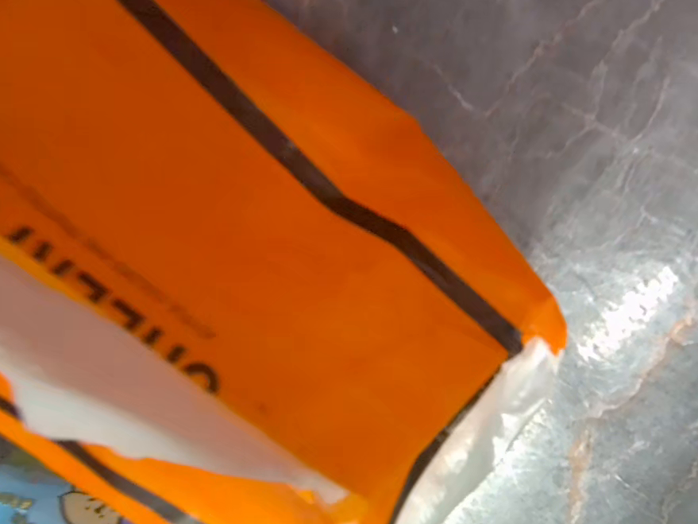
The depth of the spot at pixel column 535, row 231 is 15.8 cm.
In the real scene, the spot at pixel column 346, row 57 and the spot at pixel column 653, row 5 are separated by 8.5 cm, point to point.
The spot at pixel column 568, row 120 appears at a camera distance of 15.1 cm.
